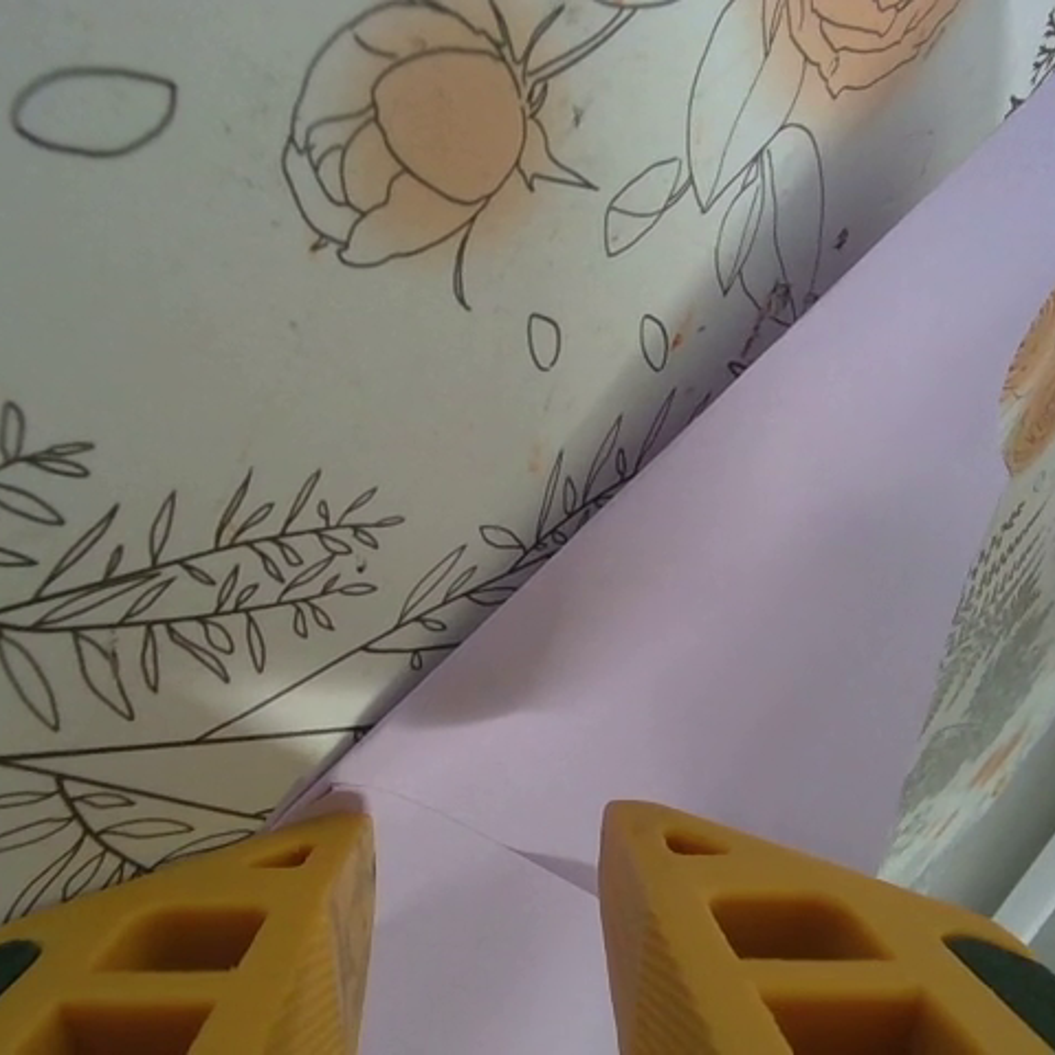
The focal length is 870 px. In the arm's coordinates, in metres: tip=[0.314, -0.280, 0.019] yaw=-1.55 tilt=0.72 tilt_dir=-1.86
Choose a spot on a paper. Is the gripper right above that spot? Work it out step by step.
Paper: at (807, 592)
Spot straight below the gripper: (440, 803)
Offset right in the image ≈ 0.069 m
Offset up in the image ≈ -0.006 m (measured parallel to the ground, though from here the point appears above the landing spot)
Image right, in the arm's axes = (cos(yaw), sin(yaw)) = (cos(-1.55), sin(-1.55)) = (0.021, -1.000)
Image up, in the arm's axes = (-sin(yaw), cos(yaw)) = (1.000, 0.021)
Move = offset right × image right + offset up × image up = 0.069 × (0.021, -1.000) + (-0.006) × (1.000, 0.021) = (-0.005, -0.069) m
Target = tip + move = (0.314, -0.280) + (-0.005, -0.069) = (0.309, -0.349) m
Distance to move = √((-0.005)² + (-0.069)²) = 0.069 m
Lined up (within 0.02 m)? 0.069 ≥ 0.02, so no
